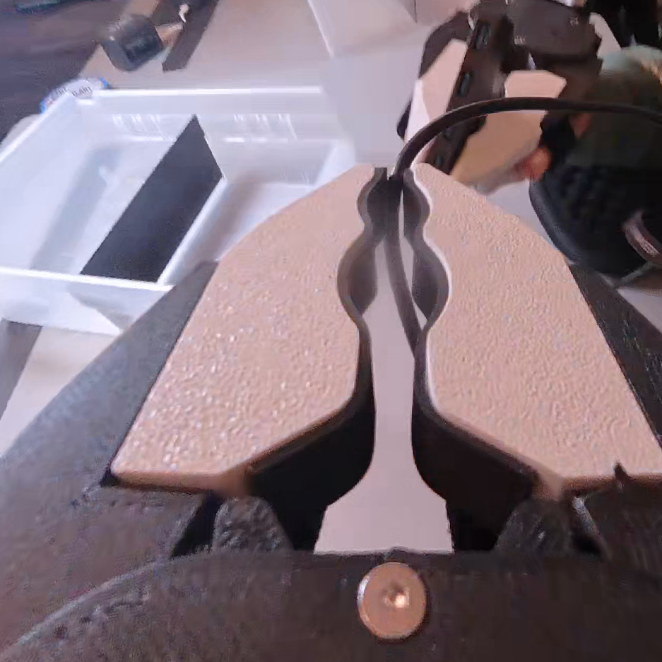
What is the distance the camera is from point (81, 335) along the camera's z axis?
0.517m

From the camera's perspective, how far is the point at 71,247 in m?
0.587

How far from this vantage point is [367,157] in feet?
1.784

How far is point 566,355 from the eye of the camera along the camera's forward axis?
7.8cm

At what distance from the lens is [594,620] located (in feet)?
0.173

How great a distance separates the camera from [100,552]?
66mm

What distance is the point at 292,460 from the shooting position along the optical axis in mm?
71

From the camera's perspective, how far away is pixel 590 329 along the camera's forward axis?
0.081 metres
